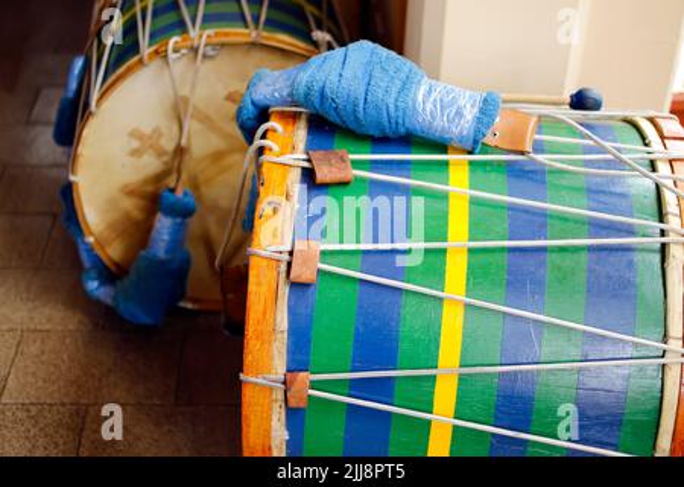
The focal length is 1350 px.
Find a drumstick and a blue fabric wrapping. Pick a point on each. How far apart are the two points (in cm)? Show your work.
Drumstick: at (566, 101), depth ≈ 154.9 cm
Blue fabric wrapping: at (374, 96), depth ≈ 139.3 cm
Difference across the image ≈ 22.3 cm
Depth difference = 154.9 - 139.3 = 15.6 cm
Total distance = sqrt(difference across the image^2 + depth difference^2) = sqrt(22.3^2 + 15.6^2) = 27.2 cm
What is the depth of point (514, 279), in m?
1.377
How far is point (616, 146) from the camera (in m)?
1.450
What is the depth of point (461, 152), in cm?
143.0
